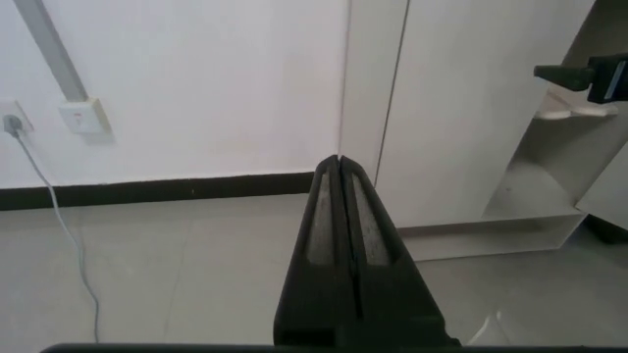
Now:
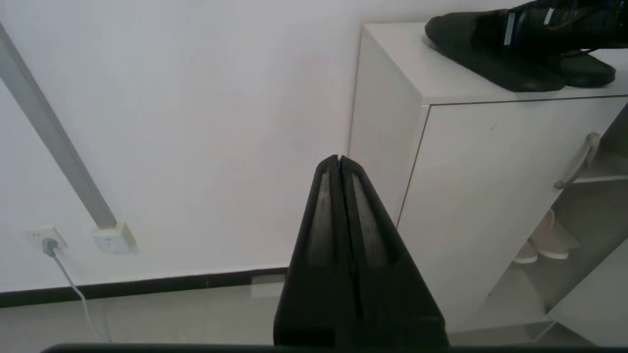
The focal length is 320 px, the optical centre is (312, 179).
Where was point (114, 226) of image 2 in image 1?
[84, 99]
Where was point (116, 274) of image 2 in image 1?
[91, 174]
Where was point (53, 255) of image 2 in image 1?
[17, 136]
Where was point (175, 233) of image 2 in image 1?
[154, 117]
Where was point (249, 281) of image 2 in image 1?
[240, 192]
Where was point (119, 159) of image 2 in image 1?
[87, 0]
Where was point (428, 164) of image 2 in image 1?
out of view
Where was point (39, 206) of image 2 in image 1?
out of view
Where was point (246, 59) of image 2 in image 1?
out of view
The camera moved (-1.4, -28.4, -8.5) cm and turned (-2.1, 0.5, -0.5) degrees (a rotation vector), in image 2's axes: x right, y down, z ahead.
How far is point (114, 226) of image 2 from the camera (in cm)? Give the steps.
Same point in image 1: (84, 99)
Lens distortion: small
Without the rotation = (84, 99) rotated by (2.1, -0.5, 0.5) degrees = (78, 84)
Disparity in y = 84 - 226 = -142 px
Pixels from centre = 84 - 179 = -95 px
Depth = (focal length * move down - pixels from centre * move ahead) / disparity = (320 * (-28.4) - (-95) * (-8.5)) / (-142) = (-9088 - 807.5) / (-142) = -9895.5 / (-142) = 69.7 cm
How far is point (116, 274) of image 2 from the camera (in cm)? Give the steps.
Same point in image 1: (91, 174)
Lens distortion: small
Without the rotation = (91, 174) rotated by (2.1, -0.5, 0.5) degrees = (87, 160)
Disparity in y = 160 - 274 = -114 px
Pixels from centre = 160 - 179 = -19 px
Depth = (focal length * move down - pixels from centre * move ahead) / disparity = (320 * (-28.4) - (-19) * (-8.5)) / (-114) = (-9088 - 161.5) / (-114) = -9249.5 / (-114) = 81.1 cm
